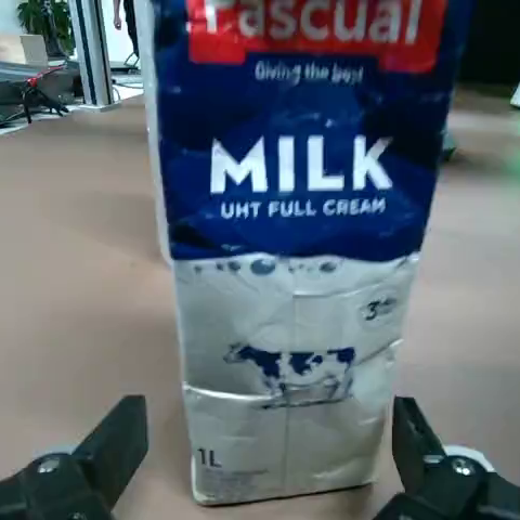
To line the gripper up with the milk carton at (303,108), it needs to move 0.4 inches right.
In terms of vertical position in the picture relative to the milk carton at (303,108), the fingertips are further down.
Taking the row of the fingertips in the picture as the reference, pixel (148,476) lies below it.
